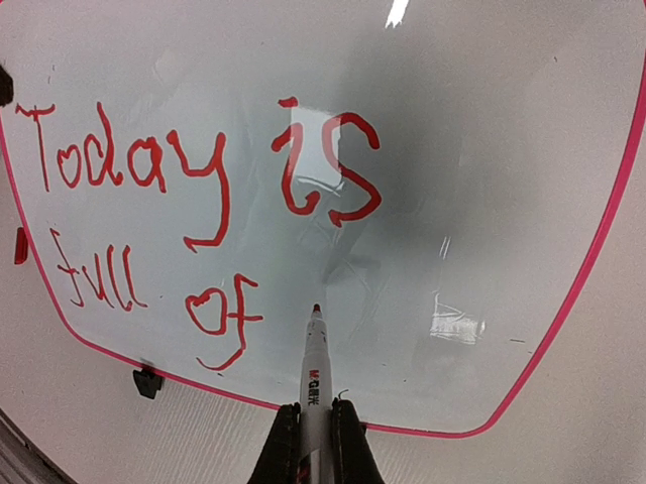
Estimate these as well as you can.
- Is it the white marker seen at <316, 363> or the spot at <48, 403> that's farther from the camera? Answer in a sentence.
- I'd go with the spot at <48, 403>.
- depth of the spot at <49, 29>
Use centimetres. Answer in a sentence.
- The camera is 12.2 cm from the spot at <49, 29>.
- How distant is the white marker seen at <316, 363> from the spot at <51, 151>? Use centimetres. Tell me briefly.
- Roughly 19.0 cm in a straight line.
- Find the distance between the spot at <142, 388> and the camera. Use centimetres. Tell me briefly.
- Estimated at 23.6 cm.
